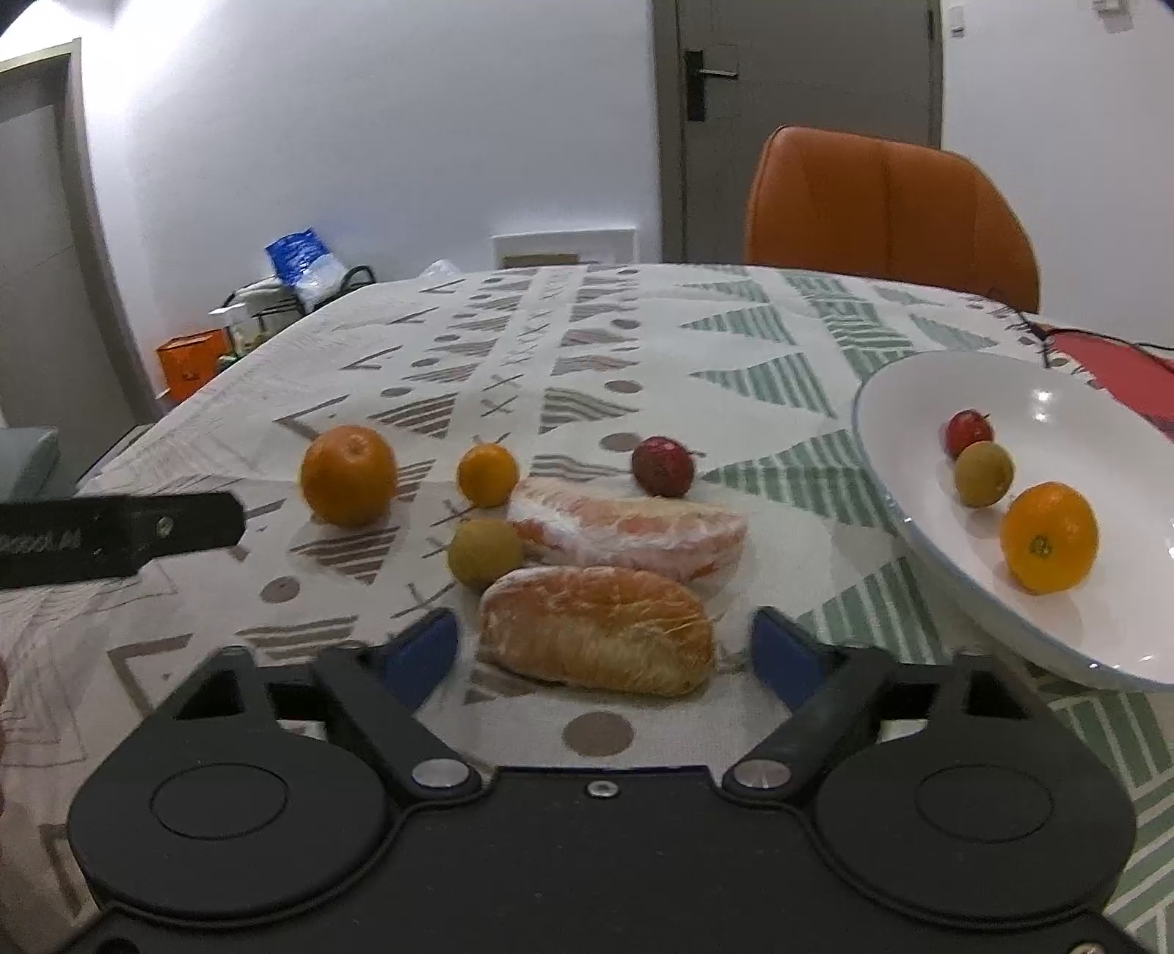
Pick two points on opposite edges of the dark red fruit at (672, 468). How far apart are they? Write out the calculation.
Real span ≈ 2.5 cm
Edges: (631, 462), (695, 472)
Span in the image = √((695 - 631)² + (472 - 462)²) = 65 px
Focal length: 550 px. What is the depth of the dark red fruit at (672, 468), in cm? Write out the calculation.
Depth = focal length · real span / span in the image = 550 · 2.5 / 65 = 21.2 cm
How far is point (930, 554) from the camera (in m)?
0.132
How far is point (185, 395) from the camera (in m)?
1.933
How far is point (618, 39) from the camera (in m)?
1.183
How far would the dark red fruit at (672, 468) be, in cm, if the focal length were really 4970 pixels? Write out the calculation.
Depth = focal length · real span / span in the image = 4970 · 2.5 / 65 = 191.2 cm
